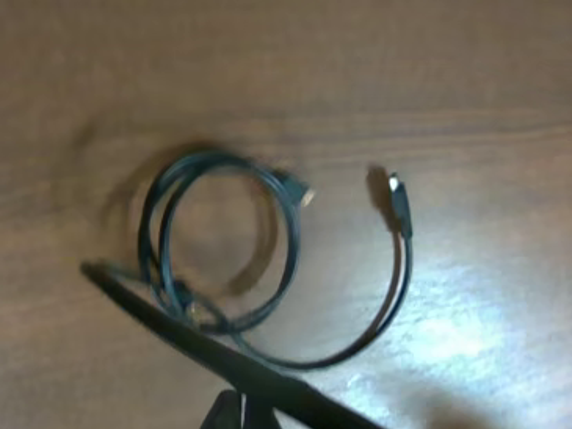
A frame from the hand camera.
**Tell me how far into the scene pixel (212, 11) sits, measured from the camera. (in cm)**
34.4

**From where the camera stands, is pixel (71, 0) or pixel (275, 209) closer?**
pixel (71, 0)

**Which is at less depth: pixel (115, 376) or pixel (411, 183)?**
pixel (115, 376)

**Camera-to-pixel (395, 389) range? (in cm)**
43.7

**please estimate depth for pixel (328, 209)
(in cm)**
39.2

